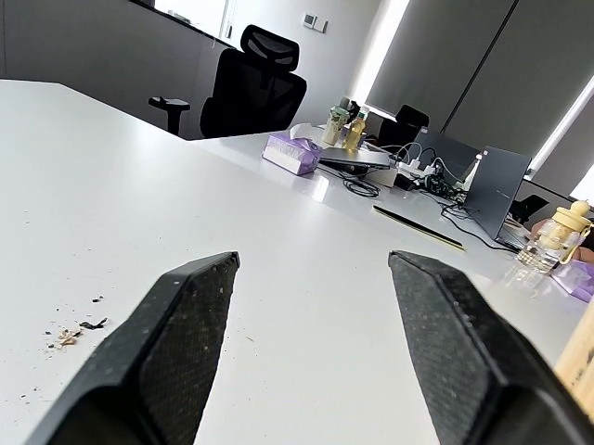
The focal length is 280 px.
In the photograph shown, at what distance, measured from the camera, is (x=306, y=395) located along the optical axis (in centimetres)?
18.3

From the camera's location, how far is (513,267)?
0.649 m

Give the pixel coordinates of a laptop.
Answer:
(492, 190)

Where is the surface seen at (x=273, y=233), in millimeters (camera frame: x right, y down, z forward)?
(-43, -10, 353)

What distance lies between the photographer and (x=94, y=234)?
23.3cm

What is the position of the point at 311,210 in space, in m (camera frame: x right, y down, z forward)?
(0.007, -0.050, 0.468)

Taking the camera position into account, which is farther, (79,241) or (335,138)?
(335,138)

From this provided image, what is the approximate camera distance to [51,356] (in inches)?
5.72

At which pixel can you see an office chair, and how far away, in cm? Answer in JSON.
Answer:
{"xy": [255, 88], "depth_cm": 155.0}

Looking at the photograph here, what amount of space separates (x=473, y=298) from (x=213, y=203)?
33.9 centimetres

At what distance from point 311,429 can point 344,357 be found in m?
0.067

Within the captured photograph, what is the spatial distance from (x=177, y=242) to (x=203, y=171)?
0.210 m

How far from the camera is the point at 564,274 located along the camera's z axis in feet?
2.191

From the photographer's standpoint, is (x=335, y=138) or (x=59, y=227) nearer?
(x=59, y=227)

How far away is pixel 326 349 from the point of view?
8.75 inches

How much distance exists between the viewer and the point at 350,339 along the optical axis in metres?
0.242

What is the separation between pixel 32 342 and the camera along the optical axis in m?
0.147

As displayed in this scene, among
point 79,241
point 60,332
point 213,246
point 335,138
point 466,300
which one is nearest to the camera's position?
point 466,300

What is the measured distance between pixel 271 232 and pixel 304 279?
0.299 feet
